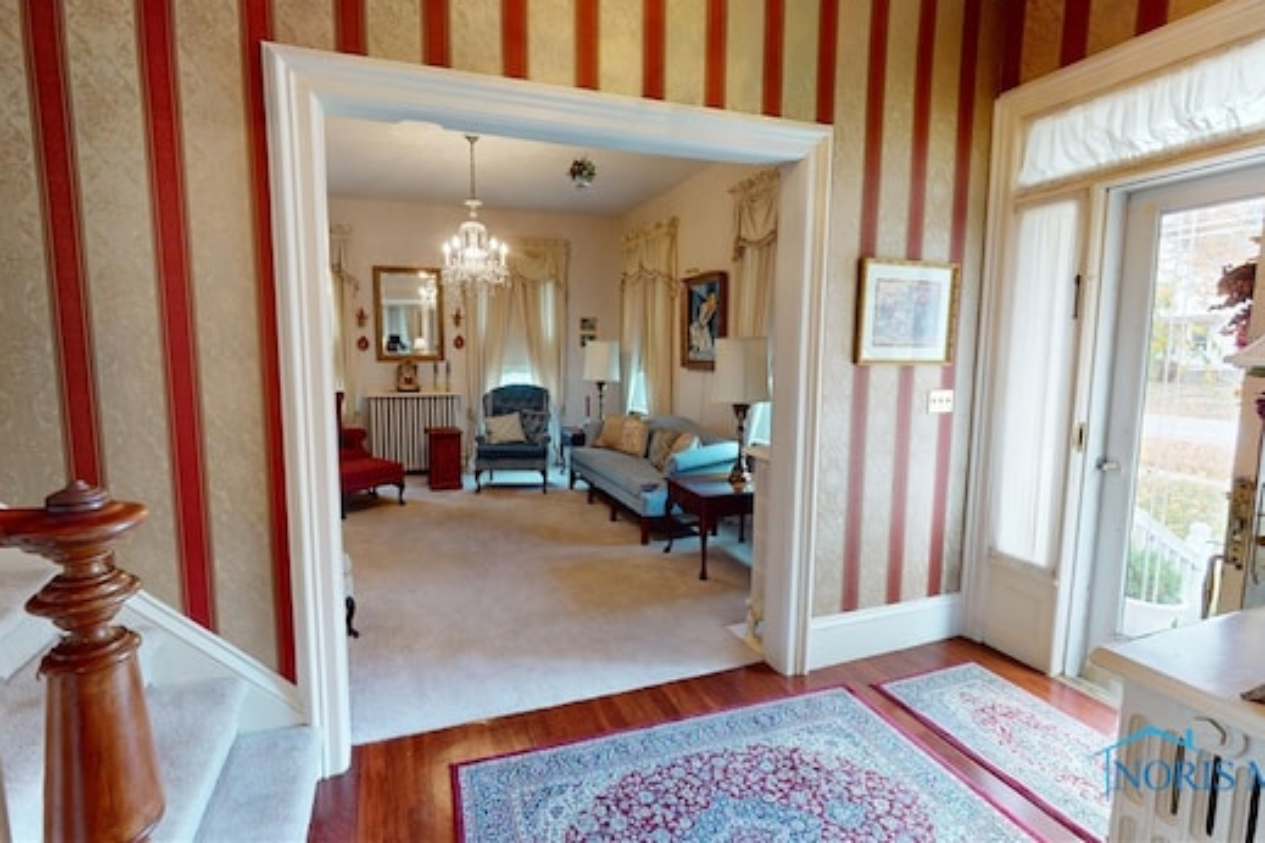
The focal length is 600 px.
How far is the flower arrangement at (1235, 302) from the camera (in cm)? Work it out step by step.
Edges: (1248, 260), (1237, 349)
True span ≈ 22.4 cm
Span in pixels = √((1248 - 1237)² + (349 - 260)²) = 90 px
Distance = focal length · true span / span in pixels = 600 · 22.4 / 90 = 149.3 cm
